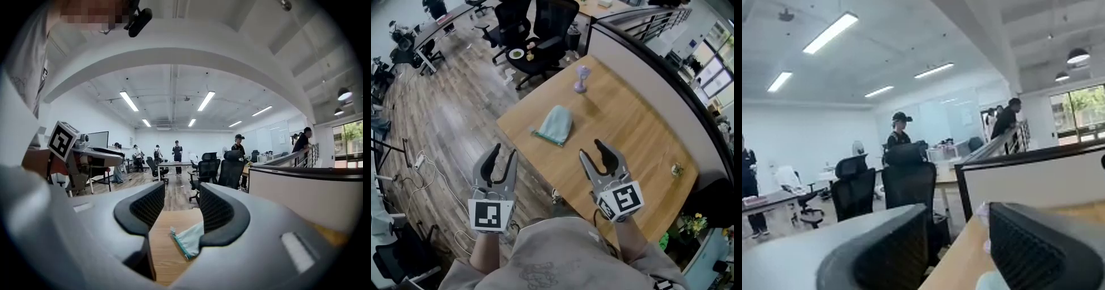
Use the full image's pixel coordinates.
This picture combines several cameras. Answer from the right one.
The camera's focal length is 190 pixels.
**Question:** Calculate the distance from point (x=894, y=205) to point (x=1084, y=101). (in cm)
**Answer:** approx 656.2 cm

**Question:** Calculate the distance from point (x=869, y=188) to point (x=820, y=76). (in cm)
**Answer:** approx 517.2 cm

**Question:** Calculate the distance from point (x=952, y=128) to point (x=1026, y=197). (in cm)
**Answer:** approx 512.6 cm

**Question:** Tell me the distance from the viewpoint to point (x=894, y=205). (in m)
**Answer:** I'd estimate 1.566 m.

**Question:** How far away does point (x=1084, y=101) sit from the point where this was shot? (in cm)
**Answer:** Estimated at 470.6 cm.

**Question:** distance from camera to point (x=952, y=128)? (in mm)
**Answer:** It's roughly 5888 mm from the lens.

